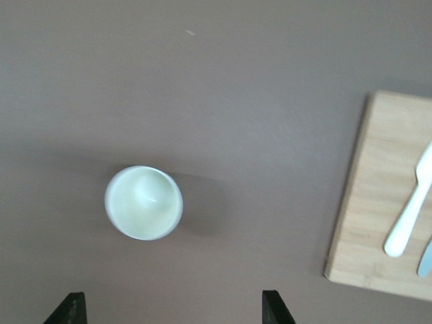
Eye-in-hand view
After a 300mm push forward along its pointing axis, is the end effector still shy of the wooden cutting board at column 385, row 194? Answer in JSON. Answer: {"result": false}
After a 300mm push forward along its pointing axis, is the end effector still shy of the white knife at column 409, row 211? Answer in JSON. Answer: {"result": false}
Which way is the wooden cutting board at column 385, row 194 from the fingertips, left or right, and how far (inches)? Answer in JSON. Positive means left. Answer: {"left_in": -9.6}
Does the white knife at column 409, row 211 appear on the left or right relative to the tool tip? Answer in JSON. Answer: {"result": "right"}
